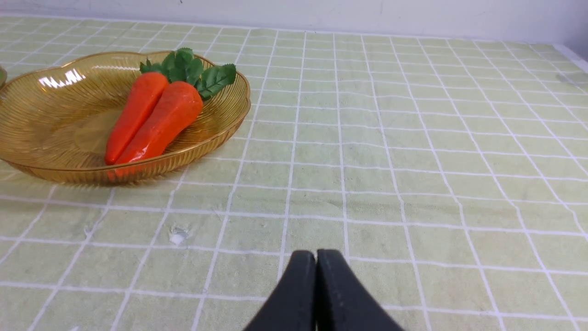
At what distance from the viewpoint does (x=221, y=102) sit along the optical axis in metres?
0.471

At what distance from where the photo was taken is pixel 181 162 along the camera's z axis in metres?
0.357

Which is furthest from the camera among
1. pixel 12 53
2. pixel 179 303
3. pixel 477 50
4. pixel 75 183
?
pixel 477 50

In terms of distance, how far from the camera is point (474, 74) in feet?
2.013

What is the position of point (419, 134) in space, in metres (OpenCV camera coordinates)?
(0.130, -0.043, 0.464)

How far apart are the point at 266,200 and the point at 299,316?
0.922ft

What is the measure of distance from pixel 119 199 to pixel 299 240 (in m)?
0.158

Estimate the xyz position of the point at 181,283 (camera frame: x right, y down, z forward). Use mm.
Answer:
(-83, 76, 286)

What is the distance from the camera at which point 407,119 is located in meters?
0.492

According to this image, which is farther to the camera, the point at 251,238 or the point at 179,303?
the point at 251,238

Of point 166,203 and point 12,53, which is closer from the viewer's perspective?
point 166,203

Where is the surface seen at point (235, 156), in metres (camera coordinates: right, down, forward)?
(-0.067, -0.017, 0.414)

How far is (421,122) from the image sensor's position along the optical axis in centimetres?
48.7

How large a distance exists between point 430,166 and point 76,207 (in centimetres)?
32.2

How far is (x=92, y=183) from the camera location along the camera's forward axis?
1.117 ft

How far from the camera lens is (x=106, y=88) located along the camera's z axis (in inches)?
19.05

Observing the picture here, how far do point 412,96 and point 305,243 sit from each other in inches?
11.95

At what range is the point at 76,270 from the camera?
292mm

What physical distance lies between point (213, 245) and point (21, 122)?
252 mm

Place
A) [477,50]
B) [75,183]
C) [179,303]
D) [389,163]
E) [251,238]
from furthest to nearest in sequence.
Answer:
[477,50] → [389,163] → [75,183] → [251,238] → [179,303]

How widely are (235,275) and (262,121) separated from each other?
225 millimetres

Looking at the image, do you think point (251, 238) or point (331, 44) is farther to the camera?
point (331, 44)

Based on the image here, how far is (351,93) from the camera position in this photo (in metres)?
0.543
